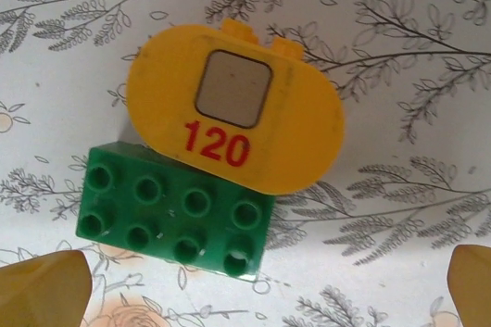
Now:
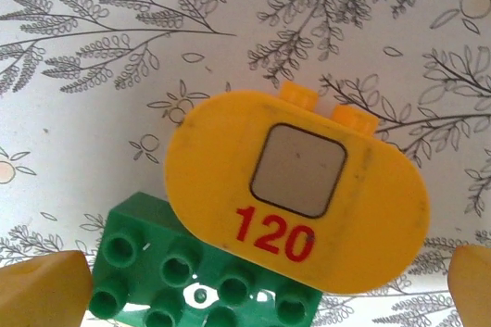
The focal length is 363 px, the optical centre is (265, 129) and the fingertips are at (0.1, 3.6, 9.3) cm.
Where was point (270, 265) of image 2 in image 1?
[214, 171]
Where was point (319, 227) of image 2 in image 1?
[252, 135]
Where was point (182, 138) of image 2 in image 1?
[139, 67]
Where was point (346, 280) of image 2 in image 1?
[277, 180]
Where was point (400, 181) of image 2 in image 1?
[318, 93]
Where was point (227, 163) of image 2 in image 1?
[175, 85]
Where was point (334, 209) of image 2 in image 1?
[264, 120]
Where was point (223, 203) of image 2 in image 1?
[174, 119]
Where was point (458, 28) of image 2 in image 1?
out of view
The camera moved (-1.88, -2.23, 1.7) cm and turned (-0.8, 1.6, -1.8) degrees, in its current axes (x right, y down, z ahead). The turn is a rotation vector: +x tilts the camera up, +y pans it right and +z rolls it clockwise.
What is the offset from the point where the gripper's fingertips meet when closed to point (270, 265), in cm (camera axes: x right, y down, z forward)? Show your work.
Same point in image 1: (214, 171)
Lens distortion: small
With the camera's turn undone = (214, 171) rotated by (0.8, -1.6, 1.8) degrees = (202, 164)
Shift in y = 164 - 265 = -101 px
Pixels from centre = 164 - 129 = 35 px
Depth = (focal length · move down - pixels from centre · move ahead) / shift = (363 · (-2.23) - 35 · 1.7) / (-101) = (-809.49 - 59.5) / (-101) = -868.99 / (-101) = 8.6 cm
Right of the camera = (x - centre x) · depth / focal length = (270 - 265) · 8.6 / 363 = 0.1 cm
Down from the camera = (y - centre y) · depth / focal length = (265 - 129) · 8.6 / 363 = 3.2 cm
From the fingertips = (right, down, depth) - fingertips = (0.1, 3.2, 8.6) - (0.1, 3.6, 9.3) = (0.0, -0.4, -0.7) cm
If I closed now, would that point be between the fingertips? yes
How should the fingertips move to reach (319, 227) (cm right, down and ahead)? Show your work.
Same point in image 1: (252, 135)
Lens distortion: small
With the camera's turn undone = (252, 135) rotated by (0.8, -1.6, 1.8) degrees = (242, 129)
Shift in y = 129 - 227 = -98 px
Pixels from centre = 129 - 129 = 0 px
Depth = (focal length · move down - pixels from centre · move ahead) / shift = (363 · (-2.23) - 0 · 1.7) / (-98) = (-809.49 - 0) / (-98) = -809.49 / (-98) = 8.3 cm
Right of the camera = (x - centre x) · depth / focal length = (319 - 265) · 8.3 / 363 = 1.2 cm
Down from the camera = (y - centre y) · depth / focal length = (227 - 129) · 8.3 / 363 = 2.2 cm
From the fingertips = (right, down, depth) - fingertips = (1.2, 2.2, 8.3) - (0.1, 3.6, 9.3) = (1.1, -1.4, -1.0) cm
If I closed now, would that point be between the fingertips? maybe
